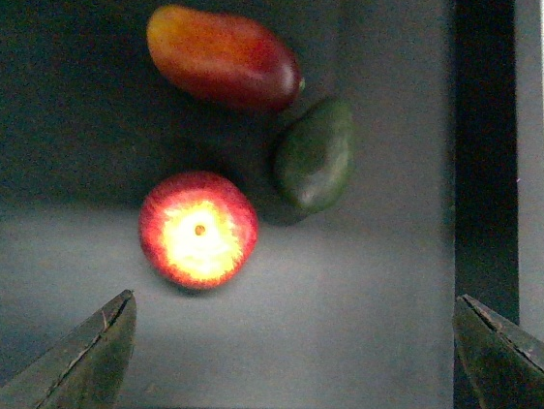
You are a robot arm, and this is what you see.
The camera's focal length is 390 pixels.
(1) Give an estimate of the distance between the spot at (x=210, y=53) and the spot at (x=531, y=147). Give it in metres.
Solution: 0.242 meters
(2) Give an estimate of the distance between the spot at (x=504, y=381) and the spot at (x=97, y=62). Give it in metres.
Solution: 0.324 meters
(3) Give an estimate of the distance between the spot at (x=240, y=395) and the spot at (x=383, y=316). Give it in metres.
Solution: 0.134 meters
